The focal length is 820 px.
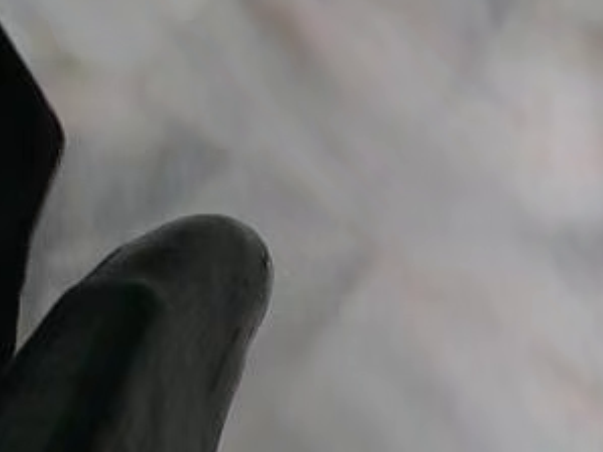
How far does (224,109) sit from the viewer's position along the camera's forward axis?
0.816 m

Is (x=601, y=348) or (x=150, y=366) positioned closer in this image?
(x=150, y=366)

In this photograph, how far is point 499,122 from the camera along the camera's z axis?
0.747 metres

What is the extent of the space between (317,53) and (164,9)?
172 millimetres

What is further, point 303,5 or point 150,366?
point 303,5

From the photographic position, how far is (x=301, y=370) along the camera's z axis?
70.3 centimetres

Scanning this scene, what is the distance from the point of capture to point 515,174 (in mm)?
726

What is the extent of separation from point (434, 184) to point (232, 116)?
21.5 cm

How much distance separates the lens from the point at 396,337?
27.35 inches

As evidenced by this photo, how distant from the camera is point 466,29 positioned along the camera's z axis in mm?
787

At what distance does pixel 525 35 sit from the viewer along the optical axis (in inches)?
30.52

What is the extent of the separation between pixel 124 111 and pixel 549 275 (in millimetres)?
451

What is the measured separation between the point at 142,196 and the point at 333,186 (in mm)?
190

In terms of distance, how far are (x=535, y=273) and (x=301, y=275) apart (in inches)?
8.19

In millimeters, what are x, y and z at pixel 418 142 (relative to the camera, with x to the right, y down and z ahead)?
(112, -79, 753)

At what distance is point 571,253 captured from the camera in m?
0.690

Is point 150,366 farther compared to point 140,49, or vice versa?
point 140,49

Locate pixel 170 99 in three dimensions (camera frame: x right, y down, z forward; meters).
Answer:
(-0.128, -0.126, 0.835)

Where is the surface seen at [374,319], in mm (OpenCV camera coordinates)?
(65, 82, 705)

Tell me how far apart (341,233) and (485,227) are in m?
0.130

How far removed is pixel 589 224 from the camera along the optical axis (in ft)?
2.284
